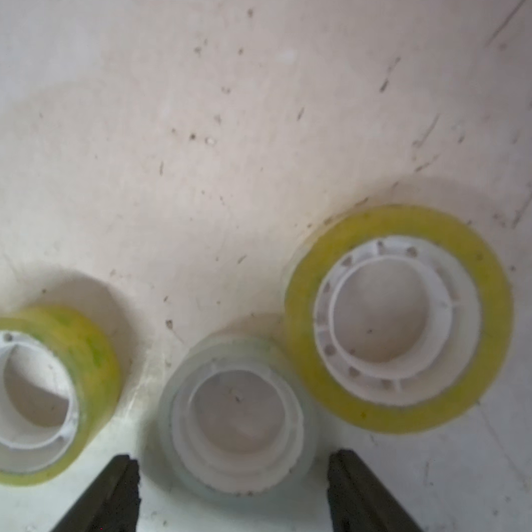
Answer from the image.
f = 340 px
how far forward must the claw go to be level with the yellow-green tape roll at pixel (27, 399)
around 1.2 cm
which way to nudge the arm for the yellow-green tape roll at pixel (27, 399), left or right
left
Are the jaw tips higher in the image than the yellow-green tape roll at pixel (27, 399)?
no
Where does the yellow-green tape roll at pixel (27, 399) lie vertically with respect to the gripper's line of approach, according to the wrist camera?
1.2 cm up
